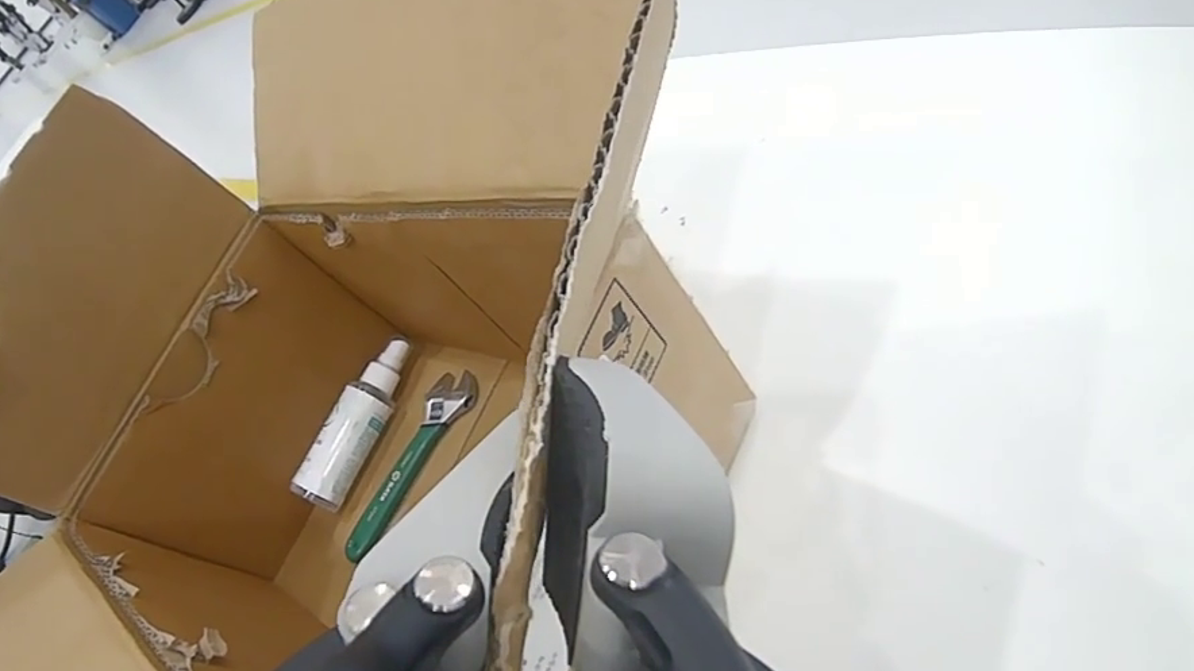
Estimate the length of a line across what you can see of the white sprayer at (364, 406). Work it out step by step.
True size ≈ 12.5 cm
Endpoints: (311, 501), (403, 339)
Size in pixels = √((403 - 311)² + (501 - 339)²) = 186 px
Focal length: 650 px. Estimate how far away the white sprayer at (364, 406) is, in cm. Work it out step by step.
Depth = focal length · true size / size in pixels = 650 · 12.5 / 186 = 43.7 cm
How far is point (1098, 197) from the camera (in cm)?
29.4
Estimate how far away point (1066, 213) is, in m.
0.300
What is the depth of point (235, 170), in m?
2.648
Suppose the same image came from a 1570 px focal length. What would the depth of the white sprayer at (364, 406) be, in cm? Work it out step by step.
Depth = focal length · true size / size in pixels = 1570 · 12.5 / 186 = 105.5 cm
